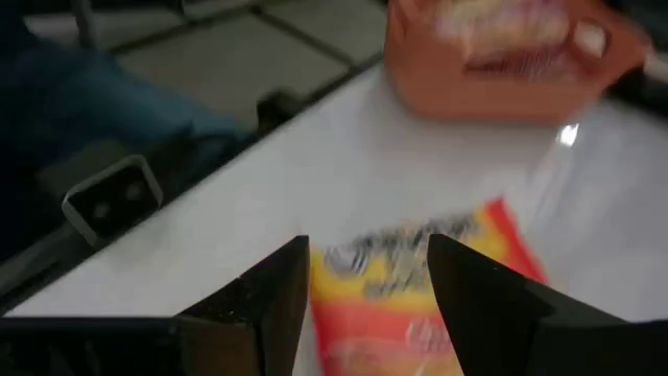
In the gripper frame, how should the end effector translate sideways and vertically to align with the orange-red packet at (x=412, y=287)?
2.7 centimeters right / 4.6 centimeters down
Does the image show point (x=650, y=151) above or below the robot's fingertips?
above
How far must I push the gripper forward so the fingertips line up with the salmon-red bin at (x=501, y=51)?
19.0 centimeters
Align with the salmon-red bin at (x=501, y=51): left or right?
right
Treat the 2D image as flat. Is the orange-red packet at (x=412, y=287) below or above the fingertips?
below
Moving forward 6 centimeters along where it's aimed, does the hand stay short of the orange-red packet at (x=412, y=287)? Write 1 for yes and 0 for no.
0
